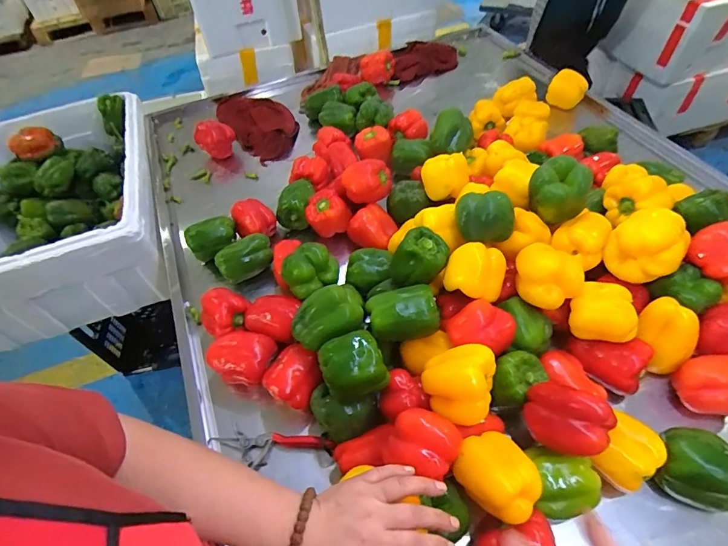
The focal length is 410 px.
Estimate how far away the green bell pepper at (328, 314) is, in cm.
56.8
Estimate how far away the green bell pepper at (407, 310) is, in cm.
58.9
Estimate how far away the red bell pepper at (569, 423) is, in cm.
47.9
